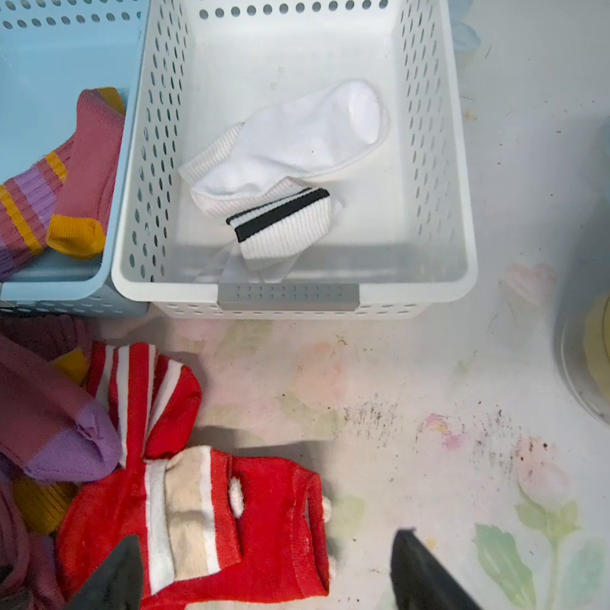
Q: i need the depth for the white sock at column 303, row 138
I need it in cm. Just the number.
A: 32.8
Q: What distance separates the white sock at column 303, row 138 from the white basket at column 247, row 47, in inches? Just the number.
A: 4.6
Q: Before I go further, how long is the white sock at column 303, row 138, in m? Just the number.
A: 0.182
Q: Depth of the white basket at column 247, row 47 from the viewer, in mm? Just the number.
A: 364
